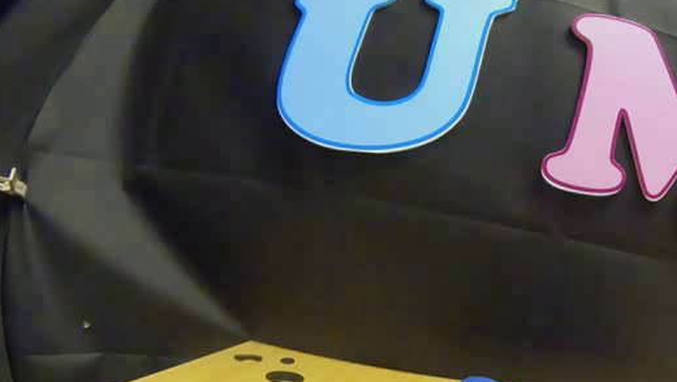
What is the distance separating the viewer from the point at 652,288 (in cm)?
44.8

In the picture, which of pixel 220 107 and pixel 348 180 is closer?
pixel 348 180

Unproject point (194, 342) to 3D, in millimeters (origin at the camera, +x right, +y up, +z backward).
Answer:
(-285, -272, -692)

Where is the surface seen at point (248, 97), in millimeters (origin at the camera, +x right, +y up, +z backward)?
(-155, 169, -648)

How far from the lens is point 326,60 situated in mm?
607

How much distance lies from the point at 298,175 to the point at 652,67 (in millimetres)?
542

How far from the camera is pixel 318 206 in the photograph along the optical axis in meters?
0.615

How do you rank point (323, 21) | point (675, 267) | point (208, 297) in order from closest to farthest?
point (675, 267), point (323, 21), point (208, 297)

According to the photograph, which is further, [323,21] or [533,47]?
[323,21]

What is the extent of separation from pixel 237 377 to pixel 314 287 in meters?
0.191

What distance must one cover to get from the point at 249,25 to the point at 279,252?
42.5 cm

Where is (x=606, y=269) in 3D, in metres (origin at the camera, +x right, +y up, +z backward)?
(0.364, -0.115, -0.476)

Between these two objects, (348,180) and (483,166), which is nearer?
(483,166)

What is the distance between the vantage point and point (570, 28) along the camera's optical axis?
511mm

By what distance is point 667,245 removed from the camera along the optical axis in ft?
1.459

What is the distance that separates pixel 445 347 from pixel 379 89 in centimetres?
43.4

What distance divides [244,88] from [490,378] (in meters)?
0.642

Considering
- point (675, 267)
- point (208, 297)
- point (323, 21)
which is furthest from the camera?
point (208, 297)

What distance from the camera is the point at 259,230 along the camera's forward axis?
0.647m

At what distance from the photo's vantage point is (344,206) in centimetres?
60.2

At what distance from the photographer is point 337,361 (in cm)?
63.8

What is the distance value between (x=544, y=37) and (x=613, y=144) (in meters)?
0.208

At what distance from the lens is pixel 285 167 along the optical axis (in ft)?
2.065
